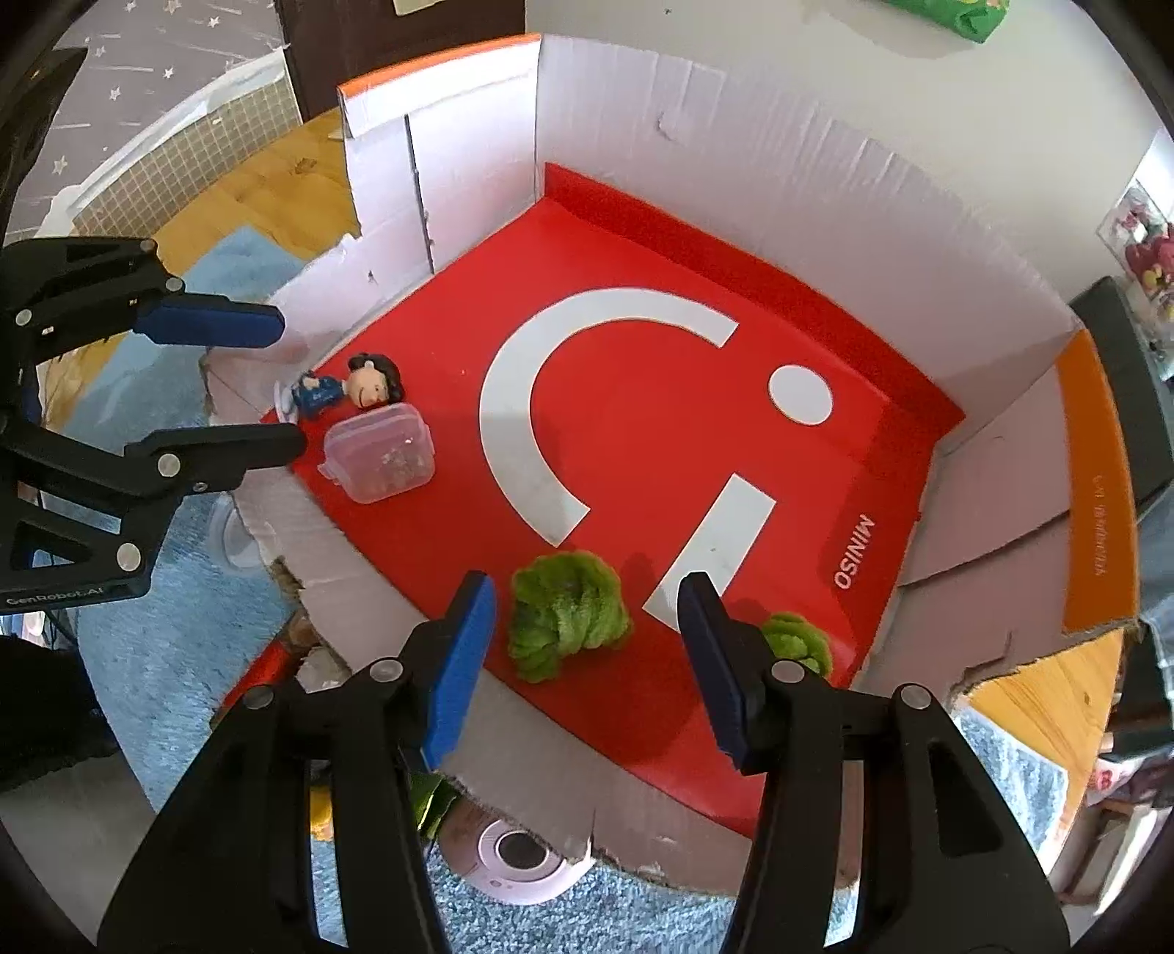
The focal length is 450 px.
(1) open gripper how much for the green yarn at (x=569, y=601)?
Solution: approx. 4 centimeters
